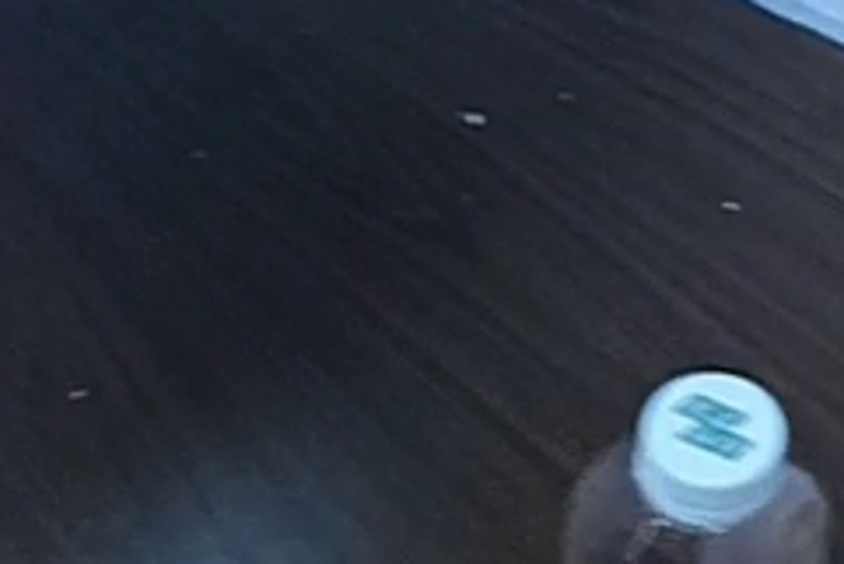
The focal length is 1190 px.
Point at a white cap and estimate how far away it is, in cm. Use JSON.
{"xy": [712, 425], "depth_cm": 24.0}
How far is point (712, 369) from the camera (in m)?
0.47
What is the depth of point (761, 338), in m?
0.48
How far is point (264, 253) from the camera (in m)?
0.54
